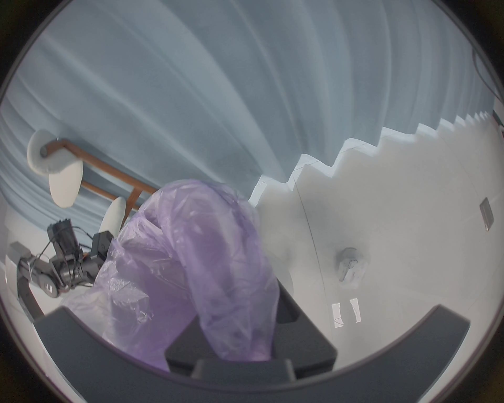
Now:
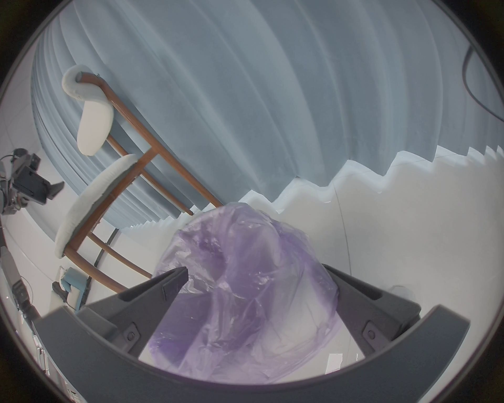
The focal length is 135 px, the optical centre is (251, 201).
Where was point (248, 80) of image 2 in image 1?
[206, 111]
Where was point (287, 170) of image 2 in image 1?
[254, 173]
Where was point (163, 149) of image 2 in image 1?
[144, 185]
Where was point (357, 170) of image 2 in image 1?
[310, 161]
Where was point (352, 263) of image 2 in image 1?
[313, 236]
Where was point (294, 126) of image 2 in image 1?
[253, 143]
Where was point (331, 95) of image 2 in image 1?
[281, 110]
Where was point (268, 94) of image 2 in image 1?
[227, 120]
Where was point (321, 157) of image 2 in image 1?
[278, 162]
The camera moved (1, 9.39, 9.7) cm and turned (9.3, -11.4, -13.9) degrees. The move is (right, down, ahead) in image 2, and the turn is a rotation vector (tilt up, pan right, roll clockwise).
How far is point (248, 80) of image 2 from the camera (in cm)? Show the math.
Match in image 1: (206, 111)
Lens distortion: too large to triangulate
Estimated depth ≈ 25.8 cm
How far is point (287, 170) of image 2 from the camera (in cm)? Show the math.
Match in image 1: (254, 173)
Lens distortion: small
Without the rotation = (254, 173) rotated by (-9.3, 11.4, 13.9) degrees = (285, 200)
Disparity in y = 200 − 170 = 30 px
Pixels from centre = 200 − 201 = -1 px
Depth = (focal length × move down − pixels from centre × move ahead) ÷ disparity = (135 × 9.39 − (-1) × 9.7) ÷ 30 = (1267.65 − (-9.7)) ÷ 30 = 1277.35 ÷ 30 = 42.6 cm
